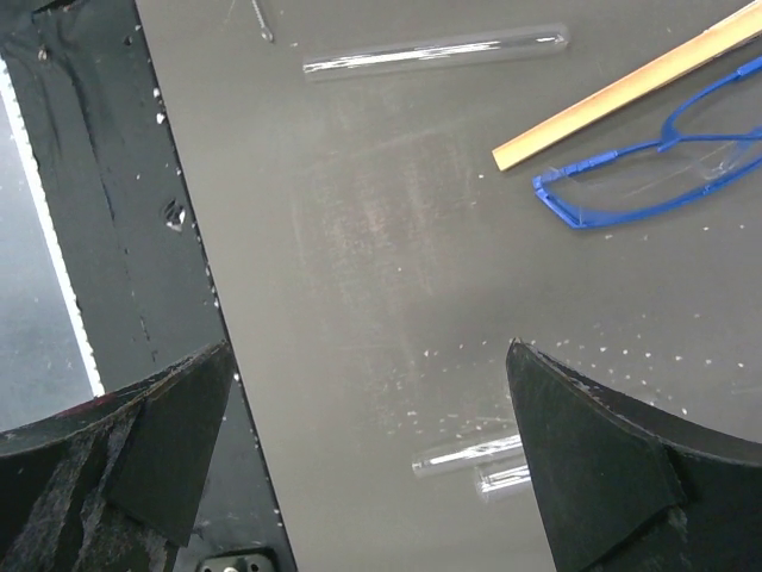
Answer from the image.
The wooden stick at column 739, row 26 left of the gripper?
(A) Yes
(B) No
B
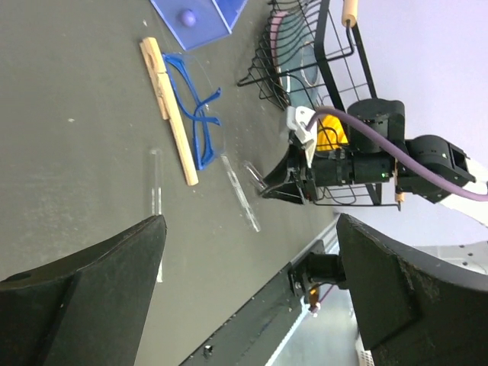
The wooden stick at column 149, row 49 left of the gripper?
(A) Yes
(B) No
A
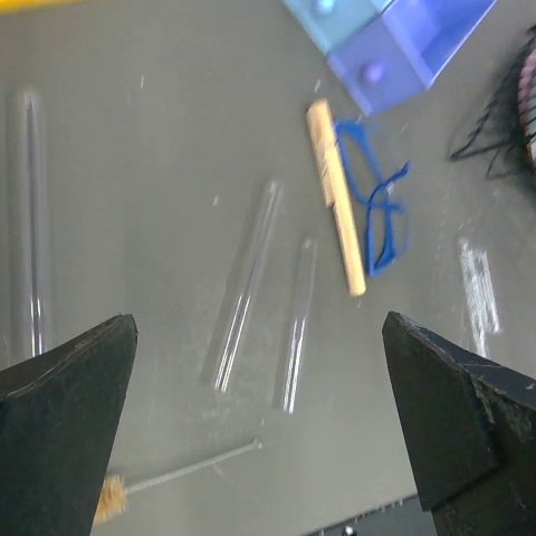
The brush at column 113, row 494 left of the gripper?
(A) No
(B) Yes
B
